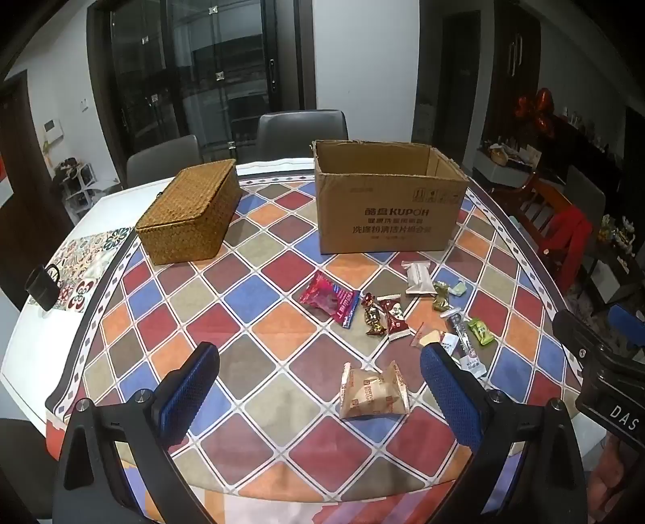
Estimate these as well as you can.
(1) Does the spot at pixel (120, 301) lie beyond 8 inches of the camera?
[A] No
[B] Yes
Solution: B
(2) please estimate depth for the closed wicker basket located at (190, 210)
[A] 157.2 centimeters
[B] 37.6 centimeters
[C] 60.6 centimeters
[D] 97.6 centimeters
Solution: B
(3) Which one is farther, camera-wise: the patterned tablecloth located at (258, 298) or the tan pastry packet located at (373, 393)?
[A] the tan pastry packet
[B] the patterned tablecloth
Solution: B
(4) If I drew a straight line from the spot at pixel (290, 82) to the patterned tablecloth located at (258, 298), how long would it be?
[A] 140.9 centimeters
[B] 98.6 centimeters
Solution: A
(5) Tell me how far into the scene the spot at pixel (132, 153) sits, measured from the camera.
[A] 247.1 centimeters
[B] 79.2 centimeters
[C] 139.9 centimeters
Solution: C
